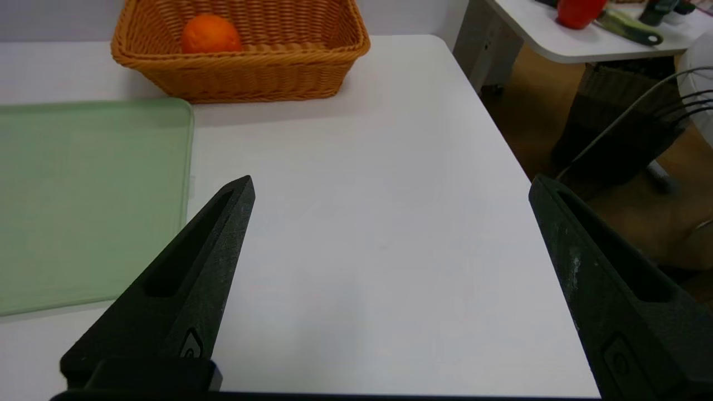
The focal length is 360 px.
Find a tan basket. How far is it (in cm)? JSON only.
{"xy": [303, 35], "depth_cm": 55.9}
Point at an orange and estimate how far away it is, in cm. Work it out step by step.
Location: (209, 37)
Edges: (182, 34), (237, 32)
Apparent span = √((237 - 182)² + (34 - 32)²) = 55 px
Real span ≈ 6.4 cm
Depth = focal length · real span / apparent span = 360 · 6.4 / 55 = 41.9 cm
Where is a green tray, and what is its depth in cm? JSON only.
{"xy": [95, 156], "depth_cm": 40.1}
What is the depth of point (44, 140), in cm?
41.0
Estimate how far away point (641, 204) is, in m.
1.47
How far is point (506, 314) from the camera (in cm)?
33.4
